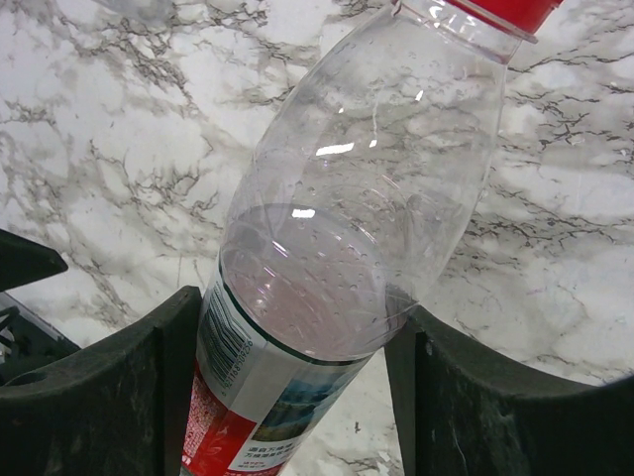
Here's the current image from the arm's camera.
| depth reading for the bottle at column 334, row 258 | 0.112 metres |
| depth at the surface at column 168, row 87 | 0.366 metres |
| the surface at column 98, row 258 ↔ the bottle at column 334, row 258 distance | 0.392 metres |
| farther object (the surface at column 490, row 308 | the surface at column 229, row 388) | the surface at column 490, row 308 |
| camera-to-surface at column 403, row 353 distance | 0.113 metres |
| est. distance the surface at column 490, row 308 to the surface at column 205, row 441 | 0.186 metres |
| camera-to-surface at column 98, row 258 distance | 0.432 metres |
